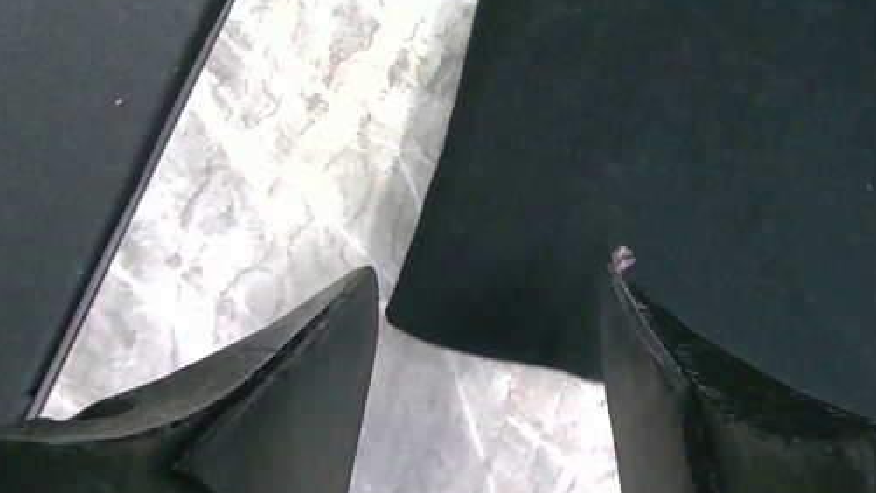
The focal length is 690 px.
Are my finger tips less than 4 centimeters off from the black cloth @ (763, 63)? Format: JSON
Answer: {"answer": false}
